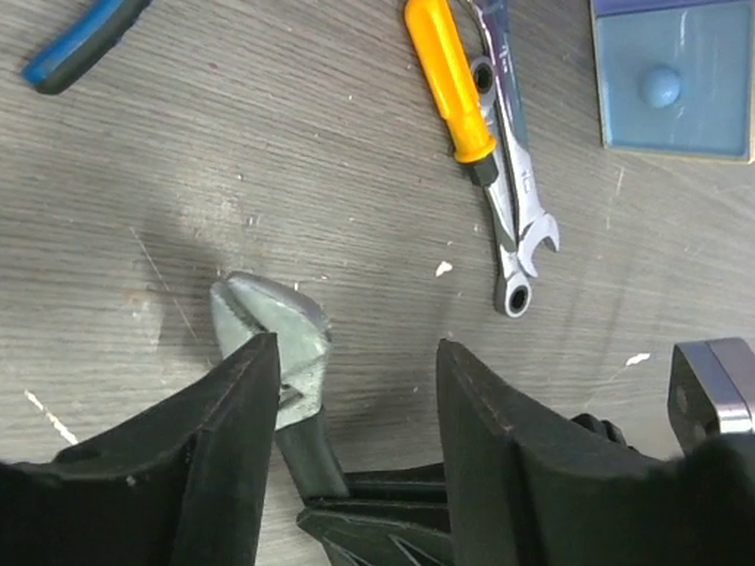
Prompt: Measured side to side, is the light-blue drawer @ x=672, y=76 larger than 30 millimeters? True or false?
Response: true

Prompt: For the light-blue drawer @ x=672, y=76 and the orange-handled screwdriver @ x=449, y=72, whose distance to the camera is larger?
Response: the light-blue drawer

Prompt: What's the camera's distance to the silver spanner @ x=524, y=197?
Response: 298 millimeters

